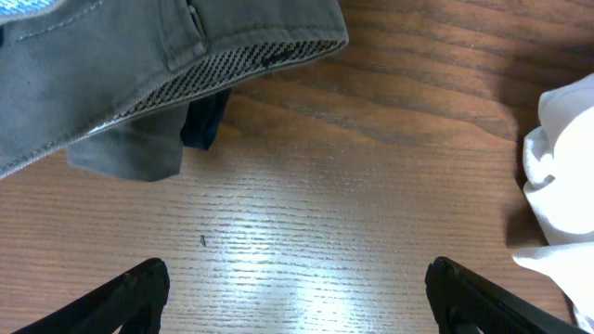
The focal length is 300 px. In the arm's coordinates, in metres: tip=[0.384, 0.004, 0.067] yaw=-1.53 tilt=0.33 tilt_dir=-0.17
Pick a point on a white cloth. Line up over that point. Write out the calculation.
White cloth: at (558, 144)
Where the gripper would land: (287, 208)
Error right in the picture ~ 0.139 m
Error up in the picture ~ 0.038 m
Picture right, in the arm's axes = (cos(yaw), sin(yaw)) = (cos(-1.53), sin(-1.53)) = (0.041, -0.999)
Picture up, in the arm's axes = (-sin(yaw), cos(yaw)) = (0.999, 0.041)
Move = error right * picture right + error up * picture up = 0.139 * (0.041, -0.999) + 0.038 * (0.999, 0.041) = (0.044, -0.137) m
New position = tip + move = (0.384, 0.004) + (0.044, -0.137) = (0.428, -0.133) m
Distance to move = sqrt(0.044**2 + (-0.137)**2) = 0.144 m
Already lined up (within 0.02 m)? 0.144 >= 0.02, so no
